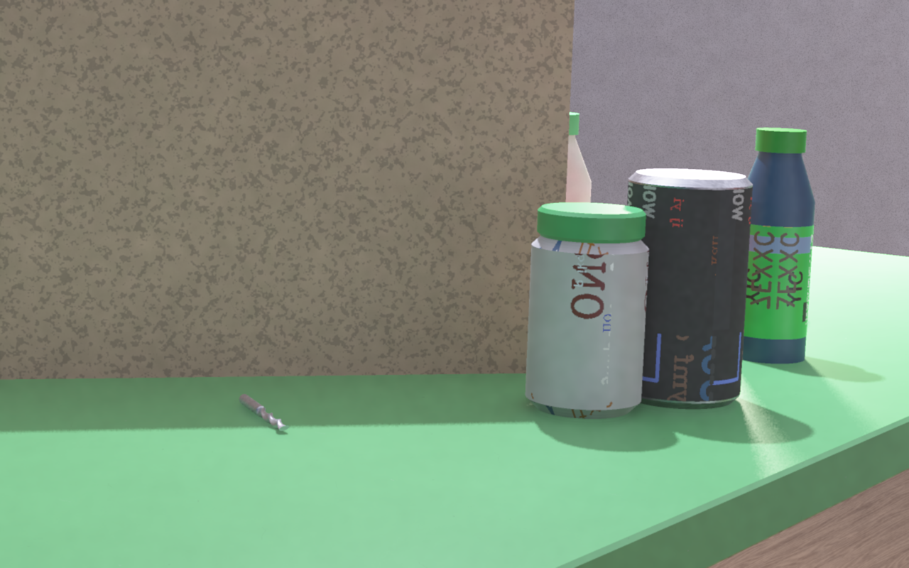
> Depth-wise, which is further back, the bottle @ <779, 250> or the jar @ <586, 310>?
bottle
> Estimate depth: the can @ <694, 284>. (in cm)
94.2
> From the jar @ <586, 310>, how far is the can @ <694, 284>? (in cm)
6.7
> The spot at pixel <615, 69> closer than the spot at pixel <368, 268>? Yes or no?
no
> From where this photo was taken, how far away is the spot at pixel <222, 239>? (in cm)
98.5
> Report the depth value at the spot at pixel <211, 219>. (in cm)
98.2
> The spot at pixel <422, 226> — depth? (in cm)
100.9
